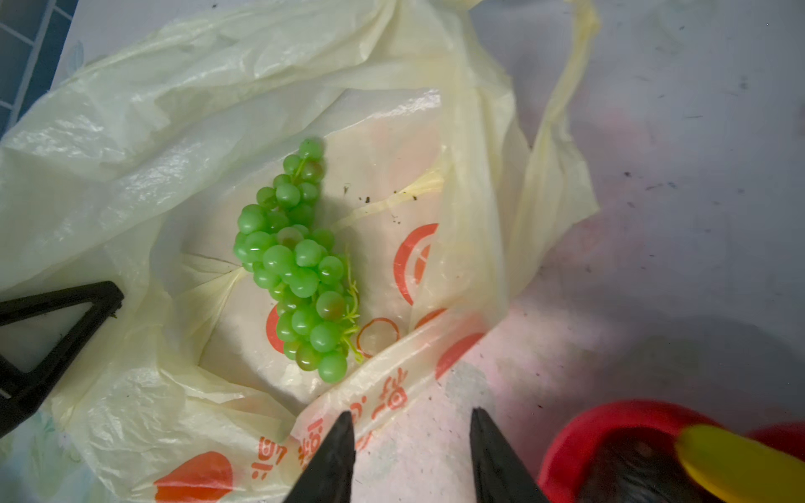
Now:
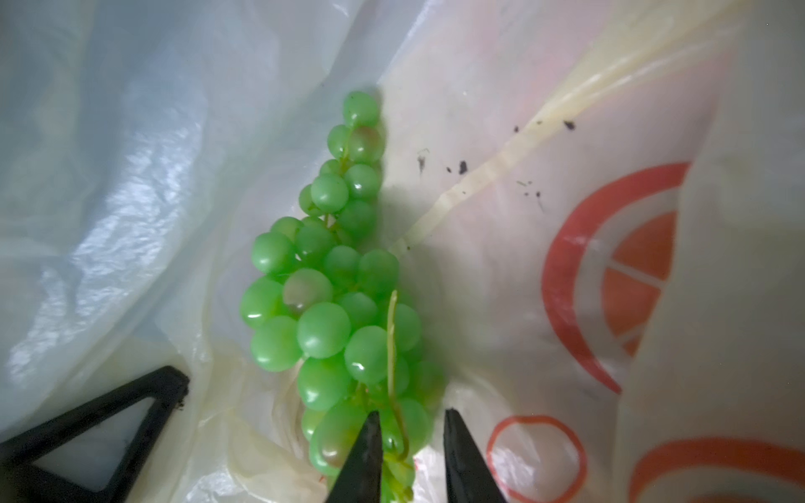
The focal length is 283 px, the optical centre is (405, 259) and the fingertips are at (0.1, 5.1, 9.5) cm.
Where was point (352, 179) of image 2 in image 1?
[303, 190]
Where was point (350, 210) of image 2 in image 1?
[299, 207]
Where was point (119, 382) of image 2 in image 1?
[67, 285]
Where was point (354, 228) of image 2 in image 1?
[298, 214]
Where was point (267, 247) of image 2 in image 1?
[250, 218]
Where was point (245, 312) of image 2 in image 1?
[236, 249]
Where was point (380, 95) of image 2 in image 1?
[324, 144]
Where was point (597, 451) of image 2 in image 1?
[403, 331]
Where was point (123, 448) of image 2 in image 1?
[57, 340]
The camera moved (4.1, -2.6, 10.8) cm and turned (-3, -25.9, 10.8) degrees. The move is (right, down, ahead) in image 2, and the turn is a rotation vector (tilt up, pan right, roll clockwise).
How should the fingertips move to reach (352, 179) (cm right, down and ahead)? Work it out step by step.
In image 1: (303, 190)
Lens distortion: small
Corrected for the turn = (303, 190) rotated by (3, 25.9, -10.8) degrees = (422, 186)
Parallax in x = 422 - 352 = 70 px
Pixels from centre = 422 - 405 = 17 px
Depth = (focal length * move right - pixels from centre * move ahead) / parallax = (283 * 4.1 - 17 * 10.8) / 70 = (1160.3 - 183.6) / 70 = 976.7 / 70 = 14.0 cm
Right of the camera ~ -2.6 cm
Down from the camera ~ -3.7 cm
Offset = (right, down, depth) - fingertips = (-2.6, -3.7, 14.0) - (0.1, 5.1, 9.5) = (-2.7, -8.8, 4.5) cm
Between the fingers? no
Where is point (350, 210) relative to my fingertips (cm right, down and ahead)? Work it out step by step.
In image 1: (299, 207)
Lens distortion: small
Corrected for the turn = (299, 207) rotated by (3, 25.9, -10.8) degrees = (422, 203)
Parallax in x = 422 - 350 = 72 px
Pixels from centre = 422 - 405 = 17 px
Depth = (focal length * move right - pixels from centre * move ahead) / parallax = (283 * 4.1 - 17 * 10.8) / 72 = (1160.3 - 183.6) / 72 = 976.7 / 72 = 13.6 cm
Right of the camera ~ -2.6 cm
Down from the camera ~ -2.2 cm
Offset = (right, down, depth) - fingertips = (-2.6, -2.2, 13.6) - (0.1, 5.1, 9.5) = (-2.7, -7.3, 4.1) cm
Between the fingers? no
